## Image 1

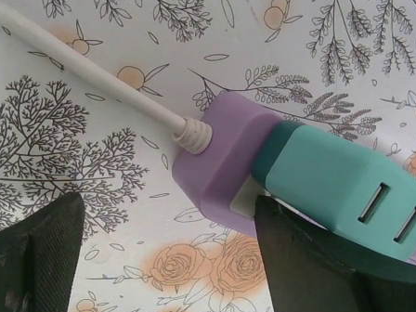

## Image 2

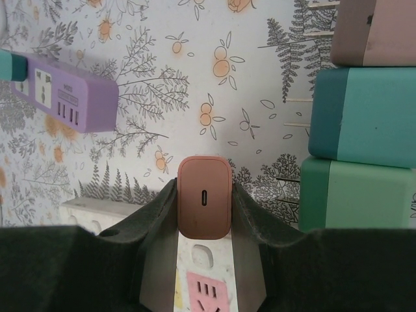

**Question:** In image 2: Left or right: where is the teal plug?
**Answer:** Left.

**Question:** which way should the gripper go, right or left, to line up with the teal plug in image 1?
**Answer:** Right.

